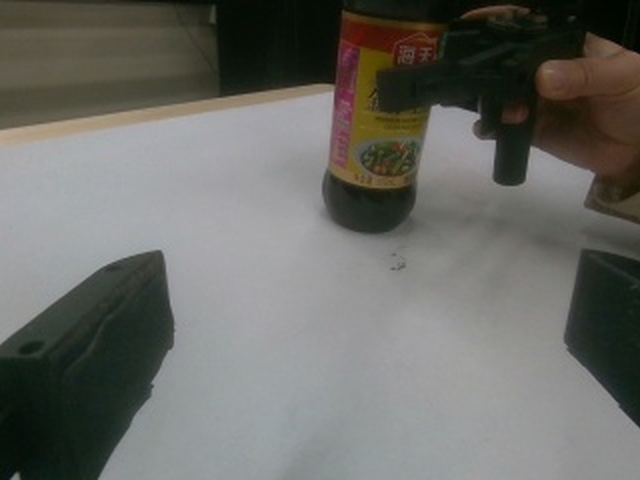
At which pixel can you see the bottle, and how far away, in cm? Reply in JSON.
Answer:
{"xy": [379, 121], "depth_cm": 25.2}

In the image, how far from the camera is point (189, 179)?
0.334 m

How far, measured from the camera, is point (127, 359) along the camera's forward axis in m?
0.071

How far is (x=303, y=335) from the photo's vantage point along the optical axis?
0.686 ft

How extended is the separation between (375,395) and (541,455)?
0.224 ft

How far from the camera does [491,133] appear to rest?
27.5cm

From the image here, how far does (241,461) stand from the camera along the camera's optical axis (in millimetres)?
154

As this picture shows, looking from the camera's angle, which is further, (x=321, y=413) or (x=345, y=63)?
(x=345, y=63)

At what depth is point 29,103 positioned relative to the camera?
132.5 centimetres

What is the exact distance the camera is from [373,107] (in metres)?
0.248

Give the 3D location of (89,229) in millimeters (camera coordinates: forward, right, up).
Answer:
(263, -140, 7)

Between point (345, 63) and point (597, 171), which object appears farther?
point (597, 171)

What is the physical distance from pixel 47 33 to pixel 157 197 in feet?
4.386

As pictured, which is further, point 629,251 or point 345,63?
point 629,251

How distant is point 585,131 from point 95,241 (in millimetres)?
317

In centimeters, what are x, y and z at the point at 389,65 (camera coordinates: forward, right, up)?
(23.6, 3.8, 9.5)

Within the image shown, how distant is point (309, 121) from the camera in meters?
0.492
